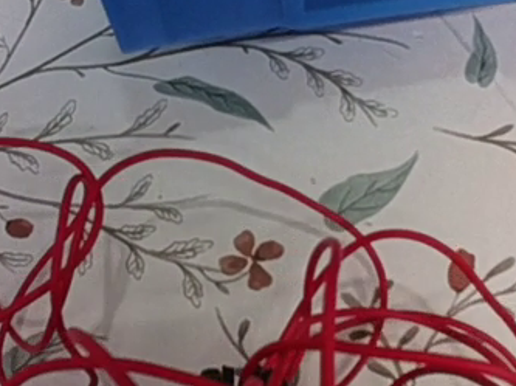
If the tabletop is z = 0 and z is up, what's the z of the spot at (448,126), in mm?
0 mm

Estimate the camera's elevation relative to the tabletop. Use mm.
129 mm

